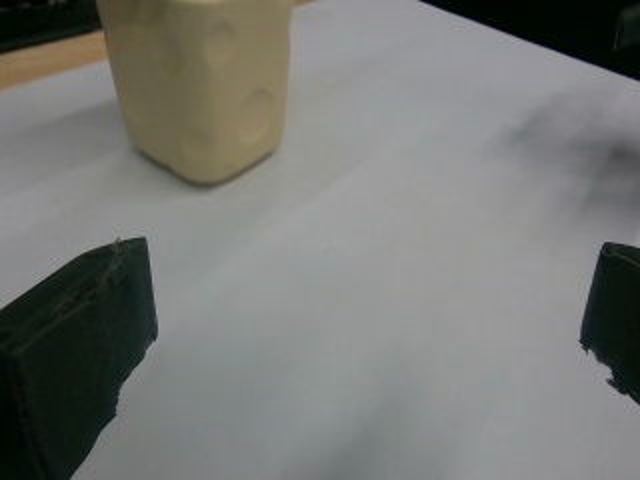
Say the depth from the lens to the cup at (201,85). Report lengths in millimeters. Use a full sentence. From where the picture was taken, the cup at (201,85) is about 216 mm away.
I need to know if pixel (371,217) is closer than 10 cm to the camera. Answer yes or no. No
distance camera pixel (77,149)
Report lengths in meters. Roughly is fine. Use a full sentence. Pixel (77,149) has a depth from the camera of 0.28 m.
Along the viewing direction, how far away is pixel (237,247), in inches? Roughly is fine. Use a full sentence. Measured from the camera, pixel (237,247) is 9 in away.
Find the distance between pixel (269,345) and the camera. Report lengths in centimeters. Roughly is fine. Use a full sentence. Along the camera's viewing axis, pixel (269,345) is 20 cm out.
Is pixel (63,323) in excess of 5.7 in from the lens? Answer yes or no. No
